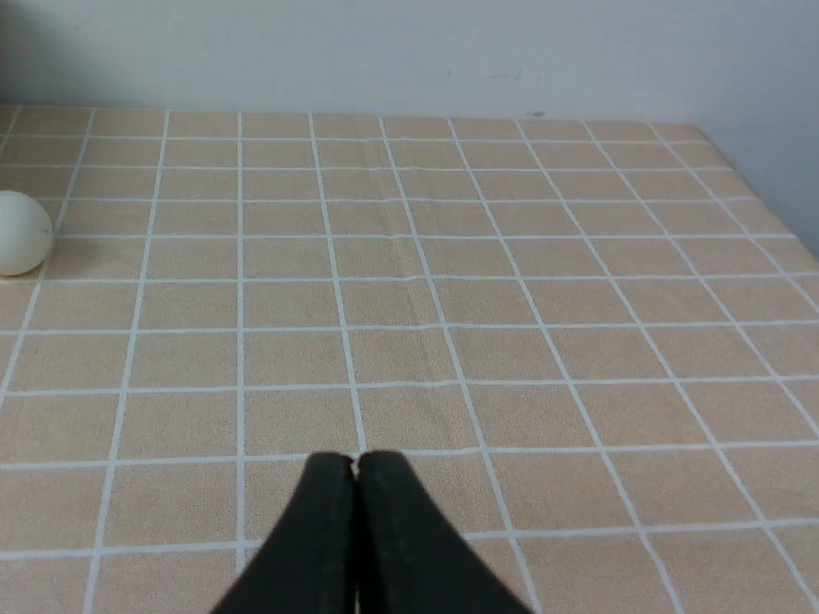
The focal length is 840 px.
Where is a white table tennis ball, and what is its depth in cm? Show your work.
Pixel: (4, 224)
Opposite edges: (7, 190), (7, 275)
Span in the image = 275 - 190 = 85 px
Physical span ≈ 4.0 cm
Depth = focal length * physical span / span in the image = 840 * 4.0 / 85 = 39.5 cm
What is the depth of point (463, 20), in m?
0.536
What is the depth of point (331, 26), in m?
0.538
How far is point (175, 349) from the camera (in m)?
0.374
